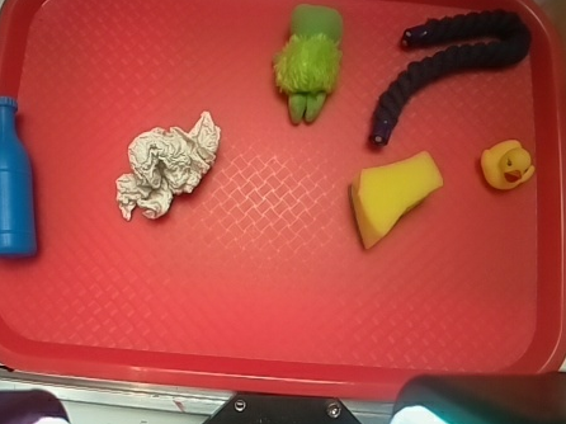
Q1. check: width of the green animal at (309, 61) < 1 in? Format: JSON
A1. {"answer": false}

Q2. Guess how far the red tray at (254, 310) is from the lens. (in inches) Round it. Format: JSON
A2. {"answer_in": 11}

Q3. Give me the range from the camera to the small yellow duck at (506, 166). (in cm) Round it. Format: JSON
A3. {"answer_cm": 27}

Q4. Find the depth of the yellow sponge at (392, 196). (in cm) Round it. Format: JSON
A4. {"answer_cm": 26}

